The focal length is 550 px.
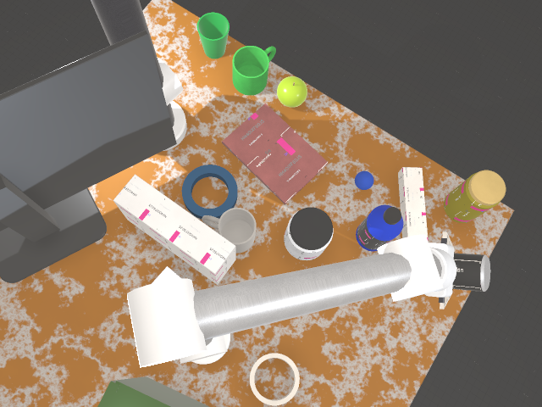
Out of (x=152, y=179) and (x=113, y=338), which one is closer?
(x=113, y=338)

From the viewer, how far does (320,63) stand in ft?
7.326

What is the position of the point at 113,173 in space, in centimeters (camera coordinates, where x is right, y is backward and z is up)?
(-30.3, -105.9, 5.8)

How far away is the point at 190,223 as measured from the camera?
0.981 m

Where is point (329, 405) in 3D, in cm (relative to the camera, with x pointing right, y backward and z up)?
(11.1, -104.3, -38.1)

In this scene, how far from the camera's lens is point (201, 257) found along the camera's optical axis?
965 millimetres

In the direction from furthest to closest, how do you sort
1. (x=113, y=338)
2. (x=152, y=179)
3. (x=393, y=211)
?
(x=152, y=179) > (x=113, y=338) > (x=393, y=211)

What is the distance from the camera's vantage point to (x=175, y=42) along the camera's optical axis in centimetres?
123.8

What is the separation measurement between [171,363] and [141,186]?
339mm

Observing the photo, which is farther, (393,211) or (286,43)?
(286,43)

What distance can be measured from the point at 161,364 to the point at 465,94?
1.718 m

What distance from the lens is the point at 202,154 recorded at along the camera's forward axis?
3.831 ft

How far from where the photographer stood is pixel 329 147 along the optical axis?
1.190 metres

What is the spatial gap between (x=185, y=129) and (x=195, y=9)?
128.9cm

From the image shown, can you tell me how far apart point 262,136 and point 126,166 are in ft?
0.955

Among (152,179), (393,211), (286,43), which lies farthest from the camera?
(286,43)

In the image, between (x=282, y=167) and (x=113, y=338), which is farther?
(x=282, y=167)

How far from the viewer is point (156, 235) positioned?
1.025 m

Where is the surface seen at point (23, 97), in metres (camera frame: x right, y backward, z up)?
(-0.319, -0.712, 0.136)

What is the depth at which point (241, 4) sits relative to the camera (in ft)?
7.503

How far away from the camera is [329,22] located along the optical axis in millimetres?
2289

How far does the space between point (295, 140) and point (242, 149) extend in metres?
0.116

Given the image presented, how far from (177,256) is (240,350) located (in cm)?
22.3
